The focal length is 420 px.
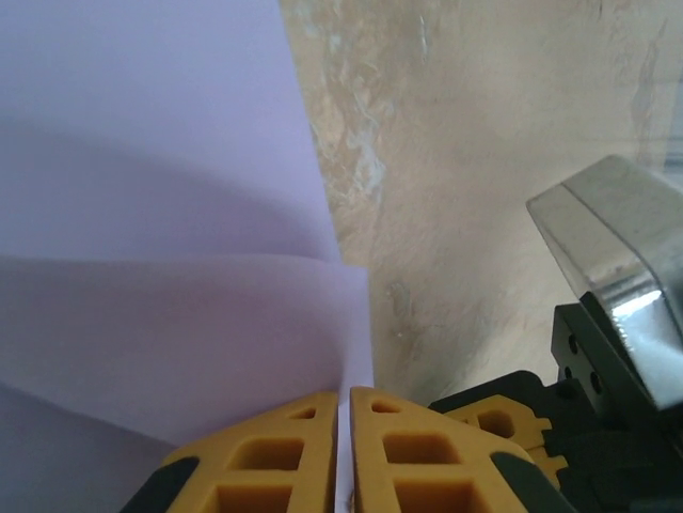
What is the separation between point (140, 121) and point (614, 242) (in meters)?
0.088

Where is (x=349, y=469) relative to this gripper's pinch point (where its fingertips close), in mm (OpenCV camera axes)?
(3, 32, 33)

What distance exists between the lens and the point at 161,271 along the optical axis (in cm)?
7.6

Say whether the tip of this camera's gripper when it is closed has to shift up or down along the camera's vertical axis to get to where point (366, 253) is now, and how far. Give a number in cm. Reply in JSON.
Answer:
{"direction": "up", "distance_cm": 3.4}

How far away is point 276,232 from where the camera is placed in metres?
0.094

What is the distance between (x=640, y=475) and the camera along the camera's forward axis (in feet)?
0.325

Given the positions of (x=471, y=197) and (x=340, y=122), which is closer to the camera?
(x=340, y=122)

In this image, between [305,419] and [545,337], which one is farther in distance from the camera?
[545,337]

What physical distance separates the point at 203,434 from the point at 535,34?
0.195 meters

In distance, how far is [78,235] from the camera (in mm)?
65

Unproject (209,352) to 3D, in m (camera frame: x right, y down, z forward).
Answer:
(-0.027, 0.020, 0.086)

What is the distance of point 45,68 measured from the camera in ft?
0.192

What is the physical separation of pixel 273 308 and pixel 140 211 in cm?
3.8

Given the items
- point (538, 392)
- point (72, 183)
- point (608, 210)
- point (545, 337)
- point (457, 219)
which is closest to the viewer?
point (72, 183)

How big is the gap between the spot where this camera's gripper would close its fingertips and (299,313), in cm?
2.4

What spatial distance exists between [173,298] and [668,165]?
2.184 ft

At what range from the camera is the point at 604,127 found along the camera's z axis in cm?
28.4

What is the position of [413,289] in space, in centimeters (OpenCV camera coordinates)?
(2.6, 1.2, 14.0)

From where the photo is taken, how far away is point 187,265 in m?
0.080

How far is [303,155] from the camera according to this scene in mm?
96

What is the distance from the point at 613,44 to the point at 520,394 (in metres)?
0.254

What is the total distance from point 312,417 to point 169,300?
35mm

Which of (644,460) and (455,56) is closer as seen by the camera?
(644,460)

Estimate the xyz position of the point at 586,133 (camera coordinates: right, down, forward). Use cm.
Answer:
(15.4, -7.5, 25.5)

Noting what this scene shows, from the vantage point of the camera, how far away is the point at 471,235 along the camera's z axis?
0.164m

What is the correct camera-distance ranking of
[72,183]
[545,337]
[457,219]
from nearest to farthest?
[72,183], [457,219], [545,337]

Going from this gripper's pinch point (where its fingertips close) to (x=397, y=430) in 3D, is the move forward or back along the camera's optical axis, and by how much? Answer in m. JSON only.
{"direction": "back", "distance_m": 0.023}
